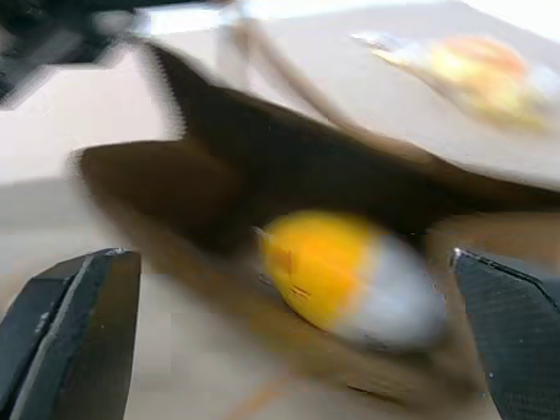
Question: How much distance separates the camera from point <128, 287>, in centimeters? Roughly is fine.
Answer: Roughly 9 centimeters.

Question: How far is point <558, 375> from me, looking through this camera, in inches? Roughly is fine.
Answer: 3 inches, roughly.

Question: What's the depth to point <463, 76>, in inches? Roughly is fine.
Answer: It's about 20 inches away.

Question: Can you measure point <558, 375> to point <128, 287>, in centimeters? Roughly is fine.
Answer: It's about 7 centimeters.

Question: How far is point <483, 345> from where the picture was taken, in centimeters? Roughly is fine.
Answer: That's 9 centimeters.

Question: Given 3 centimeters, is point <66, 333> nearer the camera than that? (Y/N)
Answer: N

